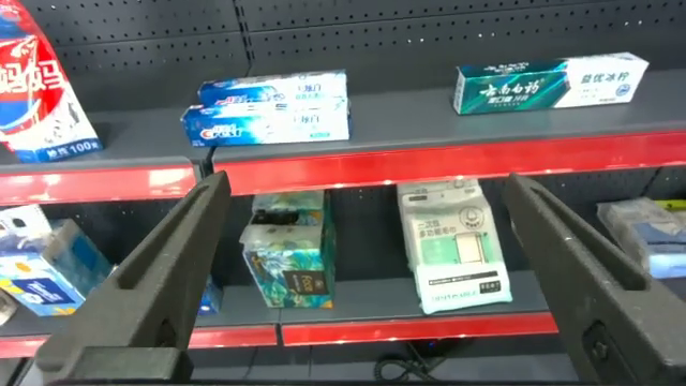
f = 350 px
### What's the camera depth reading for pixel column 270, row 58?
637 millimeters

### What's the camera's distance to pixel column 204, row 169?
429 millimeters

### Quick one: depth of pixel column 520, row 291?
706 millimeters

### Of pixel column 135, row 80 and pixel column 491, row 189, which has the smaller depth?
pixel column 135, row 80

